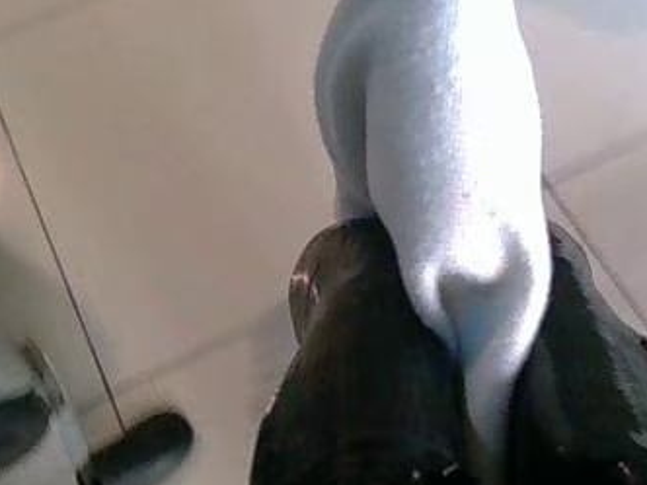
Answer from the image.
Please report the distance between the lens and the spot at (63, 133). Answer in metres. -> around 0.898 metres
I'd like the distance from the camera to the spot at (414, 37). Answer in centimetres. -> around 7.0 centimetres
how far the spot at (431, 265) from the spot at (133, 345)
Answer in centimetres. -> around 74.6 centimetres
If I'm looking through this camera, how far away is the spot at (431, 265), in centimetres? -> around 6.4 centimetres
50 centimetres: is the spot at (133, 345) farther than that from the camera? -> yes
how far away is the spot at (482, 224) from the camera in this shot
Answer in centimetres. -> around 6.4 centimetres
